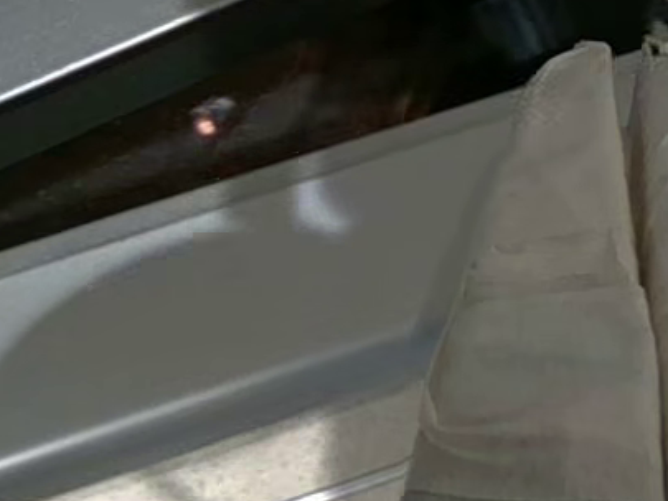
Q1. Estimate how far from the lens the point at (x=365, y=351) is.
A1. 133 millimetres.

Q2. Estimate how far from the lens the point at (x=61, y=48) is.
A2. 149 millimetres.

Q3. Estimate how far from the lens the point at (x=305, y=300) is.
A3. 136 millimetres.

